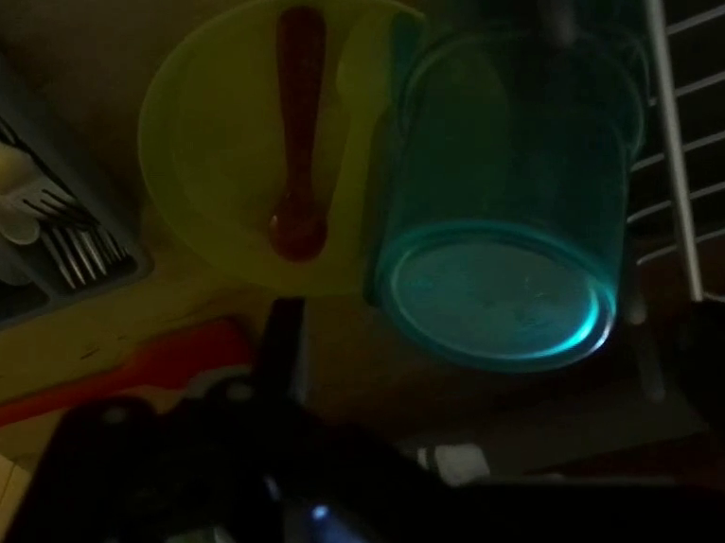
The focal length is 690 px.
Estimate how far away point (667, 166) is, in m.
0.230
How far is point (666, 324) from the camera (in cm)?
40.5
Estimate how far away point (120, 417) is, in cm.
10.6
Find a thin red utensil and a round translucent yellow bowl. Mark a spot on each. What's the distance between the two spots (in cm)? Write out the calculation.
Thin red utensil: at (297, 222), depth: about 38.8 cm
Round translucent yellow bowl: at (213, 161), depth: about 36.0 cm
Gap in the image plane: about 5.1 cm
Depth gap = 38.8 - 36.0 = 2.8 cm
Distance = sqrt(gap in the image plane^2 + depth gap^2) = sqrt(5.1^2 + 2.8^2) = 5.8 cm
